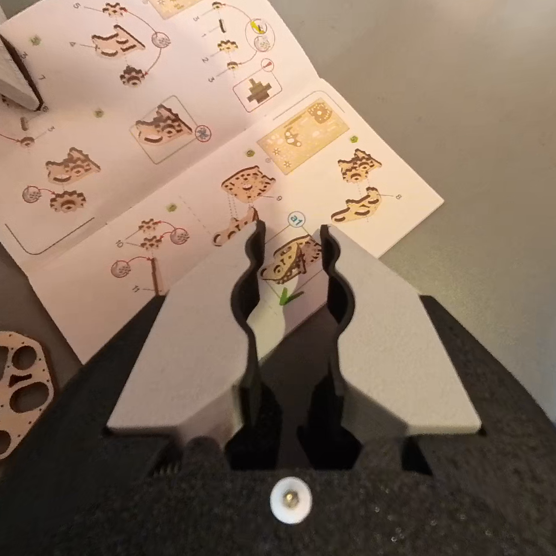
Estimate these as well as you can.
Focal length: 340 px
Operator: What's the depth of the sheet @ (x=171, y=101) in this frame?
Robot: I'd estimate 160 mm.
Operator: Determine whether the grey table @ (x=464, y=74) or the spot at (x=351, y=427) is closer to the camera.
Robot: The spot at (x=351, y=427).
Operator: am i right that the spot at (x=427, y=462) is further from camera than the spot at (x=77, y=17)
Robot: nope
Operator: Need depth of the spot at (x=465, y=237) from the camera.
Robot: Somewhere near 152 mm.
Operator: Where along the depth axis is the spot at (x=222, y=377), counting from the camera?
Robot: Depth: 74 mm.
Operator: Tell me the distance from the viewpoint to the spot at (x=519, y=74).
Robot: It's about 171 mm away.
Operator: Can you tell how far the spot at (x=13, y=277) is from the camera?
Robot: Depth: 154 mm.
